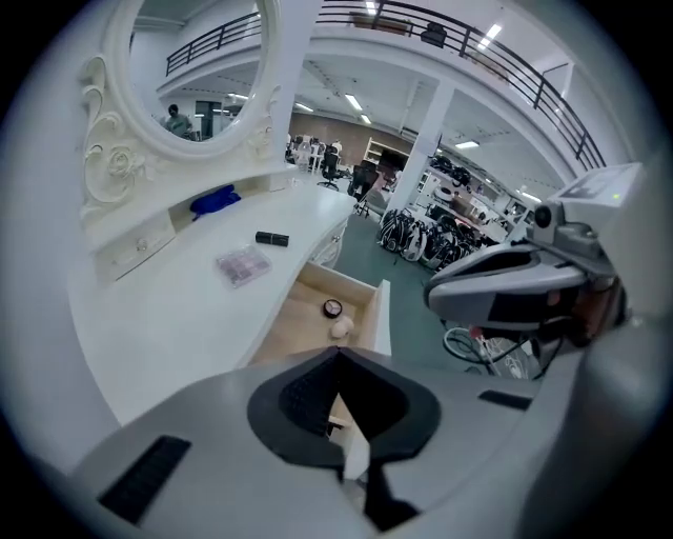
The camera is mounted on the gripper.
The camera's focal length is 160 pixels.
Query: What distance is the spot at pixel 250,254 from the camera at in cm?
Result: 29.4
Query: The compact at 332,307 is how far from the camera in cm?
Result: 41.3
Query: Estimate the distance between the camera and the spot at pixel 451,356. [cm]
Result: 110.4
Query: How big is the depth gap between the spot at pixel 367,259 and the spot at pixel 203,199 in cm?
Result: 145.3
Query: I want to know how far the compact at 332,307 is from the spot at pixel 203,199. [cm]
Result: 49.4
